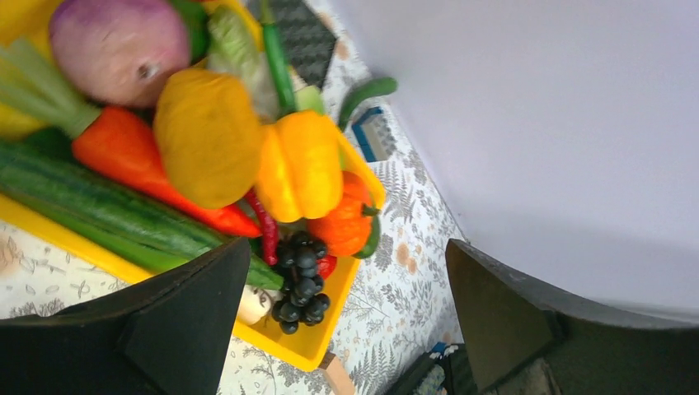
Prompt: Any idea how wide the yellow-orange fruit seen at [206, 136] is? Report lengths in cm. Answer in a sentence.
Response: From the image, the width of the yellow-orange fruit seen at [206, 136] is estimated at 6.3 cm.

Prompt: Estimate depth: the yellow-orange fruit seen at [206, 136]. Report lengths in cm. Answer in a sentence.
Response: The yellow-orange fruit seen at [206, 136] has a depth from the camera of 20.4 cm.

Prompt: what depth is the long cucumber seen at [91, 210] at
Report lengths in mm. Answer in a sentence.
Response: The long cucumber seen at [91, 210] is at a depth of 204 mm.

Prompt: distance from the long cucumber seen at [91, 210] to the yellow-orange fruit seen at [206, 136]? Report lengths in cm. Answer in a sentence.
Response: The long cucumber seen at [91, 210] and the yellow-orange fruit seen at [206, 136] are 8.0 cm apart.

